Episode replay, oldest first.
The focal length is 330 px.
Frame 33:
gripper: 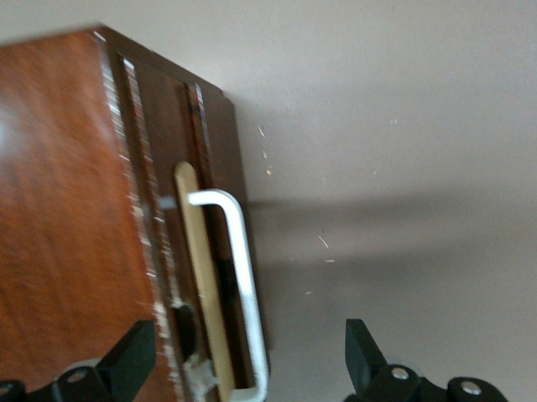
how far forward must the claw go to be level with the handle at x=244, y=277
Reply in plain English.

Roughly 5.9 cm.

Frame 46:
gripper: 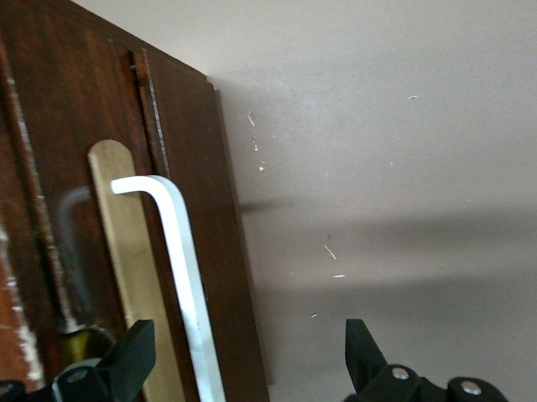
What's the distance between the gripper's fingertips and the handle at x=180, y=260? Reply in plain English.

Distance is 4.9 cm.

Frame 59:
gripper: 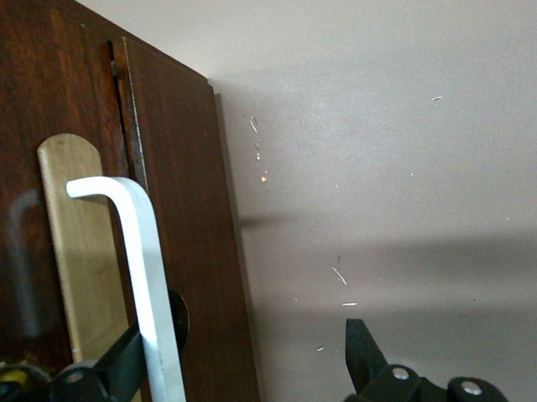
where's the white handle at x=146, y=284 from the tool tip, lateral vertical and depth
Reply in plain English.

4.0 cm to the left, 3.3 cm up and 3.1 cm back, gripper frame.

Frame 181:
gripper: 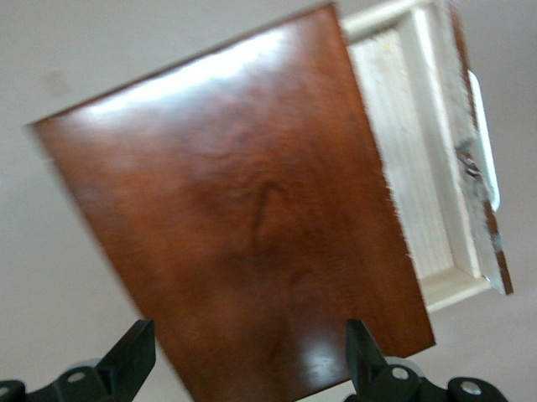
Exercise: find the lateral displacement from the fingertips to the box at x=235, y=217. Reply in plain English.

Maybe 2.1 cm to the left.

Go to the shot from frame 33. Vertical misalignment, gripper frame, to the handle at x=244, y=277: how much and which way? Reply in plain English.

Should be 0.8 cm up.

